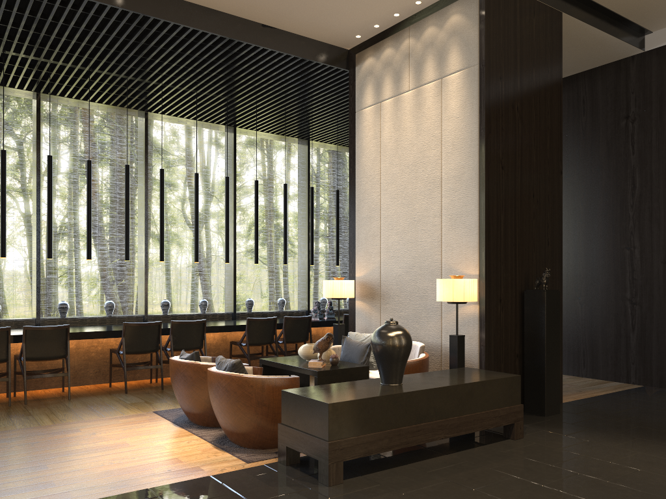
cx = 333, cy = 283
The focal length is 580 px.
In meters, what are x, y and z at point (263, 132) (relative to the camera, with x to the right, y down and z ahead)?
(-1.22, -2.64, 10.08)

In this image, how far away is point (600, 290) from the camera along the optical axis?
7651 millimetres

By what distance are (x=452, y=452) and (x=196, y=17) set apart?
493 cm

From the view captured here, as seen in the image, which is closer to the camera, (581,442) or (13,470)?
(13,470)

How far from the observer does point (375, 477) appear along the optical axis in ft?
12.3

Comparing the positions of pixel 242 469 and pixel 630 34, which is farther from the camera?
pixel 630 34

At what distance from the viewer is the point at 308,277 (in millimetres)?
10615

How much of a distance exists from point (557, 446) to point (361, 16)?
4.76 metres

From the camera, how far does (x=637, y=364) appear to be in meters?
7.26

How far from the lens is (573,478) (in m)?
3.74

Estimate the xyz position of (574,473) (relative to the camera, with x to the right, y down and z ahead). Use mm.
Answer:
(1606, 1267, 3828)

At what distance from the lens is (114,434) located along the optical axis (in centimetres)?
486

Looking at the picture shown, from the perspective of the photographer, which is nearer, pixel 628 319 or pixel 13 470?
pixel 13 470

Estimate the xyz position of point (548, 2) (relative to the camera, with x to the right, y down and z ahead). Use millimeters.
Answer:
(2248, -2929, 6002)

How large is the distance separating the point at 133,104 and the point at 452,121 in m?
5.13

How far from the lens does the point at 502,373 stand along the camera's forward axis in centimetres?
480

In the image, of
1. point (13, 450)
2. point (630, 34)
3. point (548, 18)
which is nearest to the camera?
point (13, 450)

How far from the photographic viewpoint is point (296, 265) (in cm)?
1054

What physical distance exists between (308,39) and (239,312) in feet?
15.6

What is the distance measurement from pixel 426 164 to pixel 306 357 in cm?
239

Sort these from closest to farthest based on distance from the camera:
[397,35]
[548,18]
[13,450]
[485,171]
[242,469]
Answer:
[242,469]
[13,450]
[485,171]
[548,18]
[397,35]

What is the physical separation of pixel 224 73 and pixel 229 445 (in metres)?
4.81

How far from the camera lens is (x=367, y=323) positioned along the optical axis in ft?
22.6
